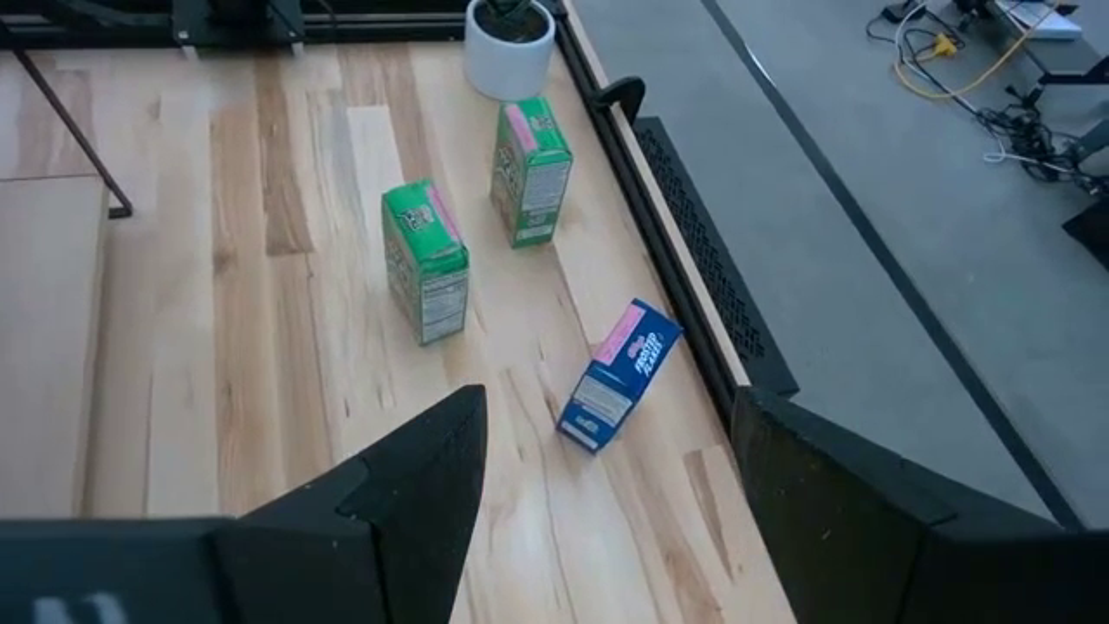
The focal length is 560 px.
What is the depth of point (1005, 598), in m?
0.048
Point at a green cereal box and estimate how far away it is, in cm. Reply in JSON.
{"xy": [425, 250], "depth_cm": 39.1}
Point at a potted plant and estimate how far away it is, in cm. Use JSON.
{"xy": [510, 25], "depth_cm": 61.7}
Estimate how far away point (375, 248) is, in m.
0.530
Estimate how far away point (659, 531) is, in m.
0.448
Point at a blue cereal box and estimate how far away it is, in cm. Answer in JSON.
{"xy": [629, 356], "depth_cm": 37.8}
